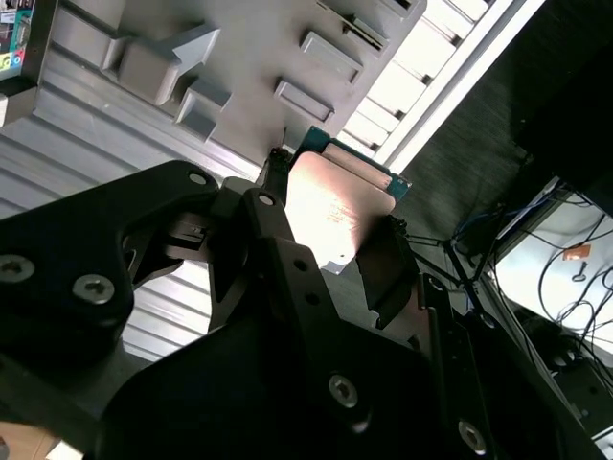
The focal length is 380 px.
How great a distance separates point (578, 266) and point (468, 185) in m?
0.502

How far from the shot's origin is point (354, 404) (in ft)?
0.200

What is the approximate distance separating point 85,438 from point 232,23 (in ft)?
1.123

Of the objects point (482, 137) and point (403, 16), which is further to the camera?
point (482, 137)

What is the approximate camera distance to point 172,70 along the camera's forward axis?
0.713 feet

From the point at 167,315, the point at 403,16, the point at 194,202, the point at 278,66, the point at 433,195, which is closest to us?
the point at 194,202

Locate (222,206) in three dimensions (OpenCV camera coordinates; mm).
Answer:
(-23, -6, 106)

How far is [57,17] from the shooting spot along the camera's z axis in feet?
1.077

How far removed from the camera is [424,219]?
1.416 meters

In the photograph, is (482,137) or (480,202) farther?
(480,202)

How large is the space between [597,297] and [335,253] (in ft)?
5.629

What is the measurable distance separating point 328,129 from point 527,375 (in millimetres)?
310

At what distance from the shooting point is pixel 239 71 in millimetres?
347

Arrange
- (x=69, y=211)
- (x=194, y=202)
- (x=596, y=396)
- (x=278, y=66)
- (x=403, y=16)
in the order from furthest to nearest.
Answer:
(x=596, y=396), (x=278, y=66), (x=403, y=16), (x=194, y=202), (x=69, y=211)

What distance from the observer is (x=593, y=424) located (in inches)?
61.85

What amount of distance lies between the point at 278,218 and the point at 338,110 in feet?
0.937

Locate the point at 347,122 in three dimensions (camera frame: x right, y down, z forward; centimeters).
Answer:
(4.2, -10.5, 37.6)

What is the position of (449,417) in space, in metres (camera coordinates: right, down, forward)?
(0.026, 0.034, 0.068)

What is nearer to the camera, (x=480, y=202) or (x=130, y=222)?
(x=130, y=222)

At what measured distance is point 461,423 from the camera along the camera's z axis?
68 millimetres

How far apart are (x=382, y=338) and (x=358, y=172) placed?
0.069 m

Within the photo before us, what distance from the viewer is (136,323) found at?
0.532 meters

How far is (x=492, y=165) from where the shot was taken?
1.285 meters
